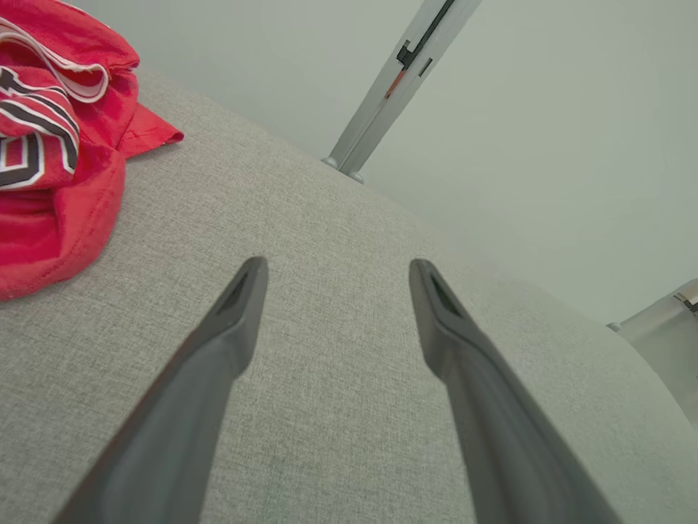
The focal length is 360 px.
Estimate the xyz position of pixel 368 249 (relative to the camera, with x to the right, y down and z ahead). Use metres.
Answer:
(0.018, -0.012, 0.331)

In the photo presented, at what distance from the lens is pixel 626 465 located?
0.342 m

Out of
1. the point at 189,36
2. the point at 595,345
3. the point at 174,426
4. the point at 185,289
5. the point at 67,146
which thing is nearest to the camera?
the point at 174,426

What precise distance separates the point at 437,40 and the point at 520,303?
0.474 meters

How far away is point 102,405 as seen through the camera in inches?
5.81

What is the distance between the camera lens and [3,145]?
145 mm

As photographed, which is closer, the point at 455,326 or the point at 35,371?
the point at 455,326

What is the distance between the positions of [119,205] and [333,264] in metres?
0.156

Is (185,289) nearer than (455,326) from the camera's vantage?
No

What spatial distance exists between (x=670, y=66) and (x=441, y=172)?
441 mm

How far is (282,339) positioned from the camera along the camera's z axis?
0.216 m

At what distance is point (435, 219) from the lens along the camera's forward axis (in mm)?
854

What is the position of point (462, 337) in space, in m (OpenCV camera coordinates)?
(0.025, 0.016, 0.079)

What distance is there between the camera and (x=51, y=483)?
4.93 inches

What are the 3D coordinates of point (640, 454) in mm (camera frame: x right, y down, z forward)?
(303, 200, 375)

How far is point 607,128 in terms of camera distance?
0.712 meters

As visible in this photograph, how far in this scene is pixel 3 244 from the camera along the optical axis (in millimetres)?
150

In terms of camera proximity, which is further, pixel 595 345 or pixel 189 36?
pixel 189 36

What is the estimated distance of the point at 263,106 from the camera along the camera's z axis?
678 millimetres

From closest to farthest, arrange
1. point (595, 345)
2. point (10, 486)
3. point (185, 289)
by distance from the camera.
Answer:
point (10, 486) → point (185, 289) → point (595, 345)

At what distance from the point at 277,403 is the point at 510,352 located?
24.9cm

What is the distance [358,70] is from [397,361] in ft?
1.887

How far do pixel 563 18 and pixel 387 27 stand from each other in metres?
0.299
